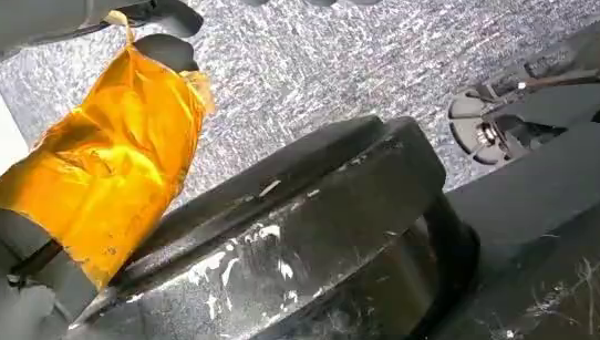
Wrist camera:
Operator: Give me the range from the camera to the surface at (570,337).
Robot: The surface at (570,337) sits about 106 millimetres away.
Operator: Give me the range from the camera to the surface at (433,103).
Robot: The surface at (433,103) sits about 657 millimetres away.
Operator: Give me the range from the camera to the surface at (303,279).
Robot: The surface at (303,279) sits about 94 millimetres away.
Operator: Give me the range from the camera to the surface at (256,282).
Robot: The surface at (256,282) sits about 92 millimetres away.
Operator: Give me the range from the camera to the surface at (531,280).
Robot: The surface at (531,280) sits about 110 millimetres away.
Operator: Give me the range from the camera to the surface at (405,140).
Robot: The surface at (405,140) sits about 116 millimetres away.
